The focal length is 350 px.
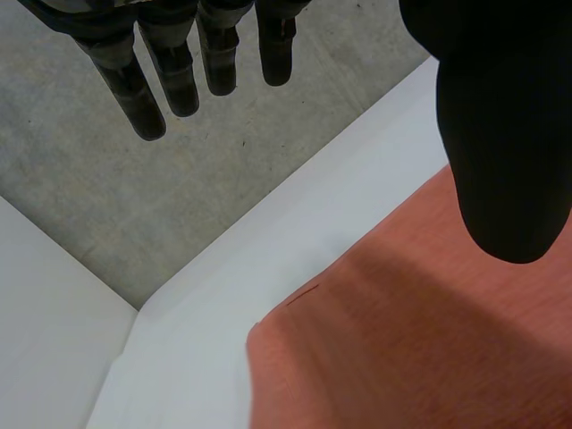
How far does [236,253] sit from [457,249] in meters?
0.34

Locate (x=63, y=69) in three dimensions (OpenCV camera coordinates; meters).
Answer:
(-0.351, -0.234, 0.547)

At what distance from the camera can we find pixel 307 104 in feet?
2.09

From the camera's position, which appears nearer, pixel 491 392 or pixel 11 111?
pixel 491 392

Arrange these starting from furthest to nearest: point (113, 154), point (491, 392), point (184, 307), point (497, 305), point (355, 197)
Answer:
1. point (113, 154)
2. point (184, 307)
3. point (355, 197)
4. point (497, 305)
5. point (491, 392)

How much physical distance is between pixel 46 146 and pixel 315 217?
0.47 m

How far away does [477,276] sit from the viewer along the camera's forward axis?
7.71 inches

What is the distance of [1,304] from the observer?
42.4 centimetres

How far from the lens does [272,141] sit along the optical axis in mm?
642

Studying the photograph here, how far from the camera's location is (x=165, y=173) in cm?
61.9

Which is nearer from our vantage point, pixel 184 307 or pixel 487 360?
pixel 487 360

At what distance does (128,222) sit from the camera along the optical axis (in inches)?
24.73

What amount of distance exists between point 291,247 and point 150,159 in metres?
0.35

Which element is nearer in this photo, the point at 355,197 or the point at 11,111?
the point at 355,197

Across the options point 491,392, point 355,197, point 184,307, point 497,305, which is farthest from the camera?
point 184,307

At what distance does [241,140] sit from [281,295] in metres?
0.38

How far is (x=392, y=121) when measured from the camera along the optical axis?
49.6 cm

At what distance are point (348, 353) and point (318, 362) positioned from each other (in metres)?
0.02

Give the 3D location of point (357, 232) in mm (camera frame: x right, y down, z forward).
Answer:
(64, 14, 322)

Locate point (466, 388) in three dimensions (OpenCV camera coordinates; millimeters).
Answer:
(80, 76, 154)

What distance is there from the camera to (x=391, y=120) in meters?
0.51

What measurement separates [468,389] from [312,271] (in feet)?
0.59

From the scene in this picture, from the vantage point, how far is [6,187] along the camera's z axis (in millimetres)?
574
